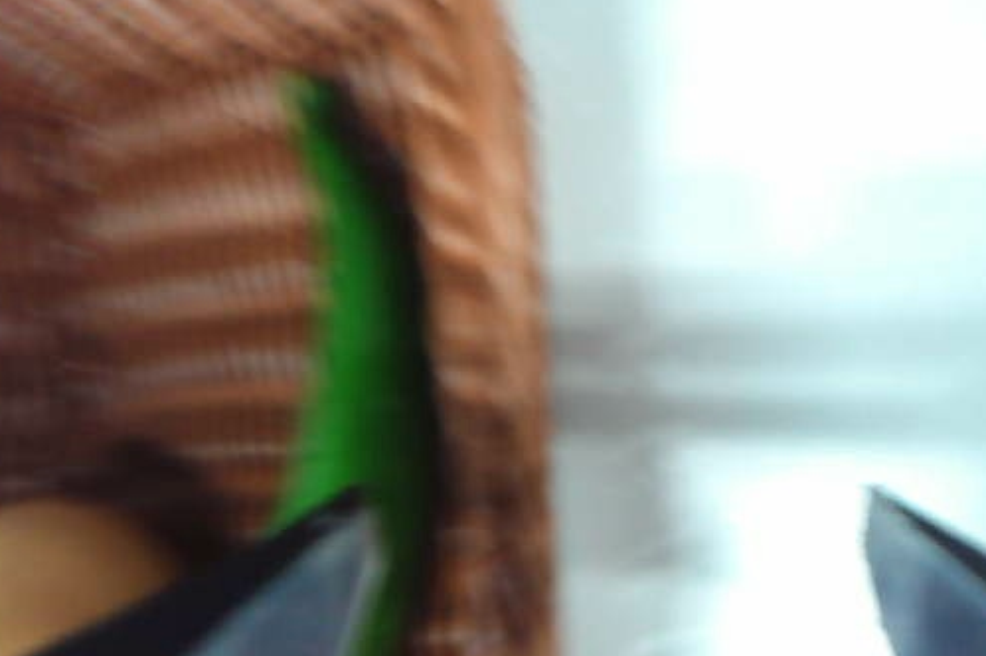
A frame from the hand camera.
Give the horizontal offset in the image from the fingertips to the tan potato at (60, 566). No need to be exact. 11 cm to the left
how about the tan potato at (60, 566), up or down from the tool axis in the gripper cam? down
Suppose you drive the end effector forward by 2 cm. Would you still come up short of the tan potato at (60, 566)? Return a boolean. true
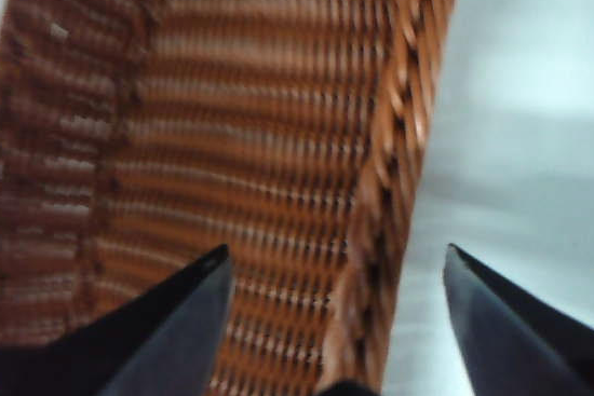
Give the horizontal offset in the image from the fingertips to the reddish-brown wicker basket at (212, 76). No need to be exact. 6 cm to the left
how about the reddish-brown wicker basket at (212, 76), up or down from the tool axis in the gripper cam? up
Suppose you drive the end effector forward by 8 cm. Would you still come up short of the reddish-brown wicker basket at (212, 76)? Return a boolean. true
